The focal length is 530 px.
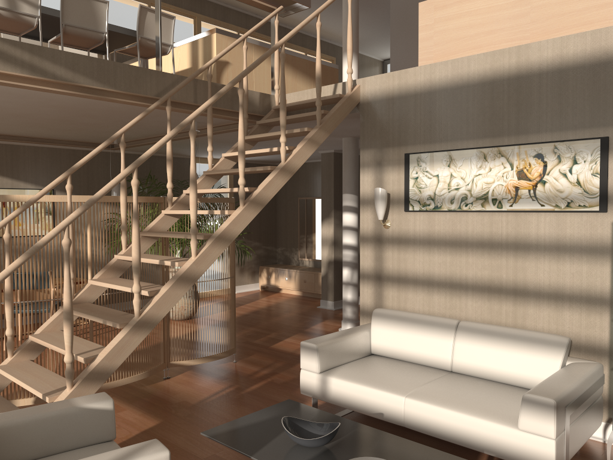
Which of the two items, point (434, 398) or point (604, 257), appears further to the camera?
point (604, 257)

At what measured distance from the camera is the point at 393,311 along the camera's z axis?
413 cm

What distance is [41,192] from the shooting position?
3.69 m

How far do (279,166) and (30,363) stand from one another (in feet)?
7.29

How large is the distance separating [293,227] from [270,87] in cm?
373

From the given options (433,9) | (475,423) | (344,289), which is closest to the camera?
(475,423)

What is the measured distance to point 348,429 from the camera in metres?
2.98

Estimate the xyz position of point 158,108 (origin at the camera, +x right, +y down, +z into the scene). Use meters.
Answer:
(-1.28, -1.05, 4.59)

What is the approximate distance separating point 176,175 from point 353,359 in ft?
18.4

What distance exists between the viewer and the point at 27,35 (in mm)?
5680

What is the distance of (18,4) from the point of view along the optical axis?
14.8 feet

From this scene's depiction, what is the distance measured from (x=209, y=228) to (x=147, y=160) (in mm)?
1812

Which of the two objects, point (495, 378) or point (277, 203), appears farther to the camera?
point (277, 203)

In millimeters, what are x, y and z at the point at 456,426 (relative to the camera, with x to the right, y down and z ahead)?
(853, 1118, 3019)

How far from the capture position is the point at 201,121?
5.77 meters

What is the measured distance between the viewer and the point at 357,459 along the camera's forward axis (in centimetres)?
259

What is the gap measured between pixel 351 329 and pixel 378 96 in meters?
2.02

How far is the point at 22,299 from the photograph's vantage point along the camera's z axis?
247 inches

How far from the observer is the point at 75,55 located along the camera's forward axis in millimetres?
3965

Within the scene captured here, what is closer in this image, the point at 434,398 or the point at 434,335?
the point at 434,398

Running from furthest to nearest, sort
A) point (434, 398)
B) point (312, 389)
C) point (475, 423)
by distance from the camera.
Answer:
point (312, 389), point (434, 398), point (475, 423)

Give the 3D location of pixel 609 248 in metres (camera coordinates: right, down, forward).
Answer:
(1.97, 0.12, 3.46)

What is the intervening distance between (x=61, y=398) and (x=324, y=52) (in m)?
9.71
